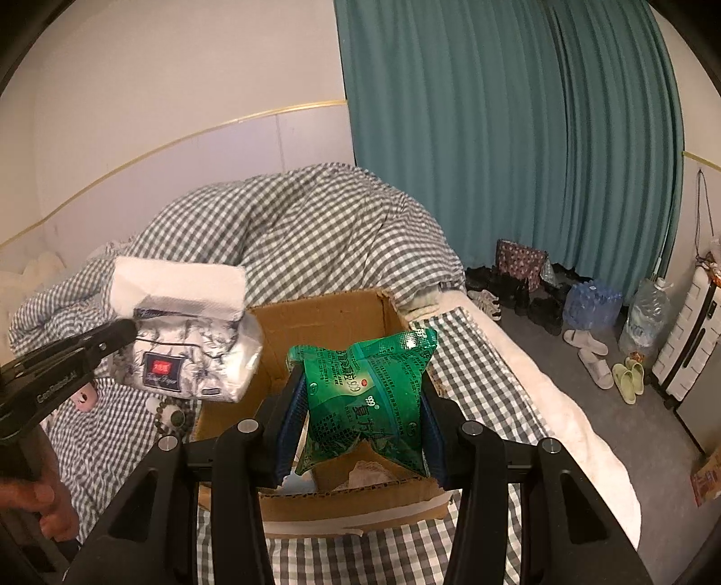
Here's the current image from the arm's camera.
[request] How far from the grey checked bed at (x=468, y=372) is the tissue pack at (x=189, y=355)?
a: 23.7 cm
b: 37.6 cm
c: 15.0 cm
d: 59.6 cm
[reply] b
[request] From where this photo was taken, how far away is the grey checked bed at (x=468, y=372)?
a: 39.9 cm
b: 80.3 cm
[reply] a
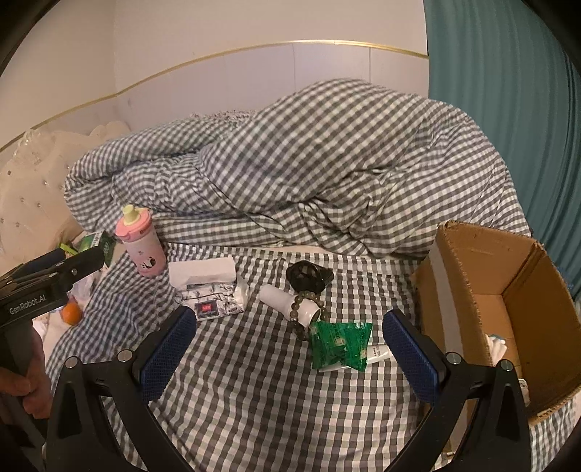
[request] How far from the checked sheet at (x=254, y=382) is the green packet at (x=340, y=343)?
a: 23.5 cm
b: 12.4 cm
[reply] b
[request] From where this photo was taken, how far away is the green packet at (x=340, y=343)?
a: 45.5 cm
b: 26.0 cm
c: 14.9 cm
d: 8.5 cm
[reply] b
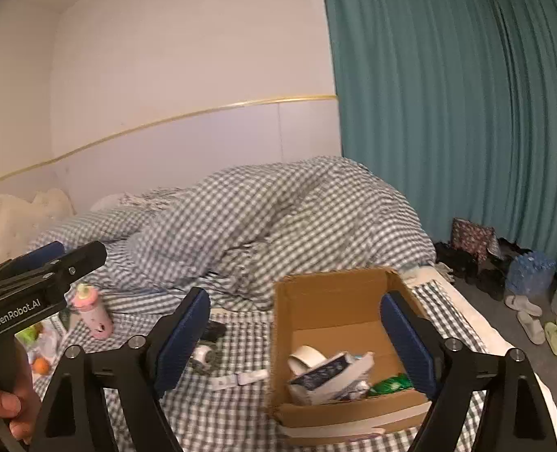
[request] How far from the pink bottle at (x=93, y=312) is the white tube at (x=240, y=379)?
a: 43.6 cm
b: 12.0 cm
c: 83.3 cm
d: 22.9 cm
[reply] a
[request] From where this photo was taken, how far away is the blue-patterned packet at (x=325, y=377)?
a: 14.7 cm
b: 31.3 cm
[reply] b
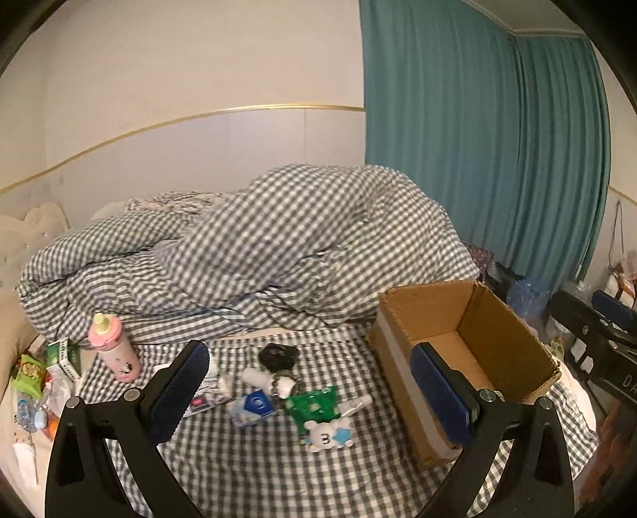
[request] How far from the green foil packet at (x=314, y=404) is the cardboard box at (x=509, y=326)?
a: 71.2 cm
b: 36.6 cm
c: 18.8 cm
[reply] b
[request] From where this photo was taken, how far away is the checked bedsheet at (x=259, y=469)?
a: 13.5 cm
b: 26.9 cm
[reply] b
